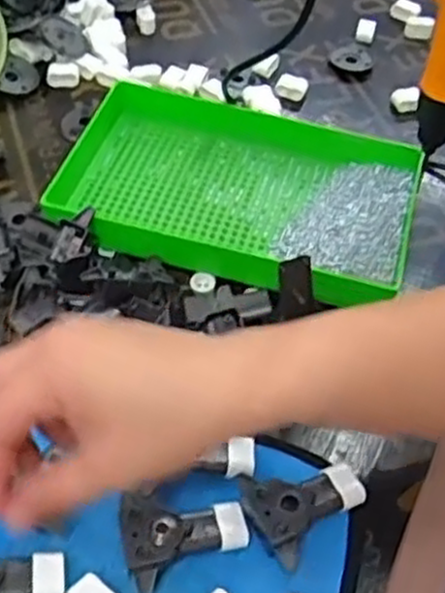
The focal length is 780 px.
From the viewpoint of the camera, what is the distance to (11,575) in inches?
15.24

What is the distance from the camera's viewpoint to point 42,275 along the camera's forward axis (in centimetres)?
51.0

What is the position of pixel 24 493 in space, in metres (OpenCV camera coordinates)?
(-0.082, 0.082, 0.324)

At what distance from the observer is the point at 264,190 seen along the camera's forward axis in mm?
578

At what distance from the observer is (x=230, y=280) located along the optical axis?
52.4 centimetres

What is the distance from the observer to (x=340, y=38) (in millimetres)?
728

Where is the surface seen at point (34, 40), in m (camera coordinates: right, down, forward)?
(-0.157, -0.215, 0.668)

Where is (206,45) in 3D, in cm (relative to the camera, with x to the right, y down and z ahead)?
(-1.4, -23.0, 71.9)

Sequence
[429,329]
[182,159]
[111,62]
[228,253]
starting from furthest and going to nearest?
[111,62]
[182,159]
[228,253]
[429,329]

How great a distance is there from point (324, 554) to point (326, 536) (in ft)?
0.033

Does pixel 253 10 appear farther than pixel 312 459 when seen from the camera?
Yes

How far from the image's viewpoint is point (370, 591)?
40.6 cm

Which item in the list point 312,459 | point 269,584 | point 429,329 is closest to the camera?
point 429,329

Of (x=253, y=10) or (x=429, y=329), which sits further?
(x=253, y=10)

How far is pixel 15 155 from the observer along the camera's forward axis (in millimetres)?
606

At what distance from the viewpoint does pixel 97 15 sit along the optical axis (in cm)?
71.1

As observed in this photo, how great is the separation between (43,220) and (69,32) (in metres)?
0.223

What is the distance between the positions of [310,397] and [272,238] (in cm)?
22.3

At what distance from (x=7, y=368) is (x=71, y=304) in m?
0.179

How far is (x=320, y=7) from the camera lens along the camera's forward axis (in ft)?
2.492

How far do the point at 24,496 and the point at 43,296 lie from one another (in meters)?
0.199

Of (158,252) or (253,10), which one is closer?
(158,252)

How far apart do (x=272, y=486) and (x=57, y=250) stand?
0.220m
